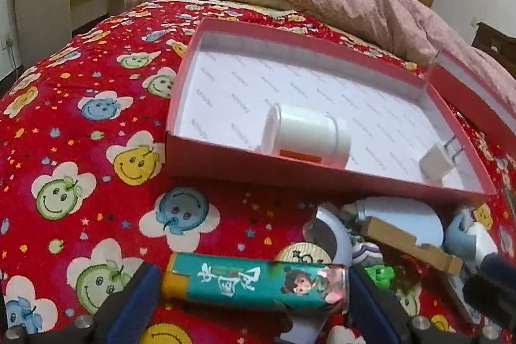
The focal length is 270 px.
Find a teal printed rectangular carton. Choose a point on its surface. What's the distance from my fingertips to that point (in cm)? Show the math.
Where the fingertips would meet: at (249, 264), depth ~ 13.1 cm
Teal printed rectangular carton: at (257, 282), depth ~ 10.7 cm
Forward = object depth - fingertip depth = 10.7 - 13.1 = -2.4 cm
Right of the fingertips ~ 0.3 cm
Down from the fingertips ~ 0.2 cm
Straight-line distance = sqrt(forward**2 + right**2 + down**2) = sqrt((-2.4)**2 + 0.3**2 + 0.2**2) = 2.4 cm
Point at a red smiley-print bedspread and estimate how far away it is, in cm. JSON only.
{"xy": [63, 139], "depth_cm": 14.2}
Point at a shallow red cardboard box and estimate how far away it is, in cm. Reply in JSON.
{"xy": [301, 161], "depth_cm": 12.9}
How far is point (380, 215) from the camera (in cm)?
14.8
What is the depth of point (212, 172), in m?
0.141
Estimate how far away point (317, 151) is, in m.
0.136
